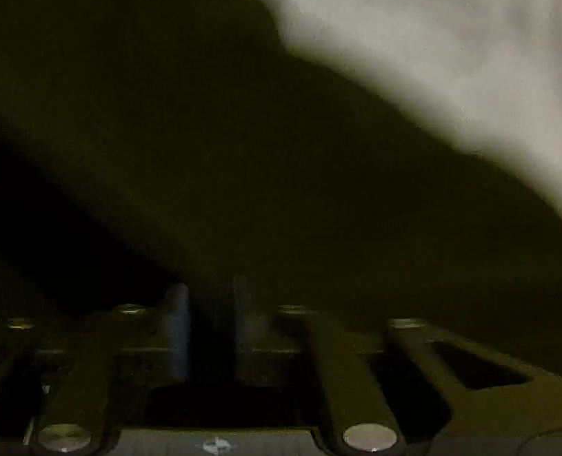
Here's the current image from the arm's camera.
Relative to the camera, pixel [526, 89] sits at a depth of 36.3 centimeters.
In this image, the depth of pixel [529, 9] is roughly 34.6 centimeters.
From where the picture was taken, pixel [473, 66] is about 35.4 centimeters away.
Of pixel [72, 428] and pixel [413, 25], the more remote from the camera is pixel [413, 25].
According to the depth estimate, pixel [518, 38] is 35.5 centimeters from the camera.
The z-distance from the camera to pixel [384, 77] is 33.4 centimeters.
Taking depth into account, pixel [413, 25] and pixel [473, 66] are 5.5 centimeters apart.
